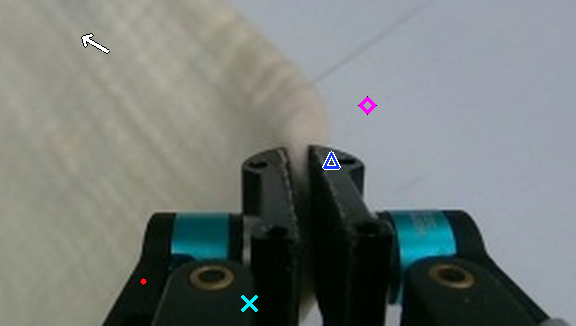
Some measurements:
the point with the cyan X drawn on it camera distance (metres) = 0.062
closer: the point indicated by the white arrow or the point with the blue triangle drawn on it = point with the blue triangle drawn on it
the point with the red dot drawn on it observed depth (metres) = 0.076
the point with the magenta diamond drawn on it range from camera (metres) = 0.203
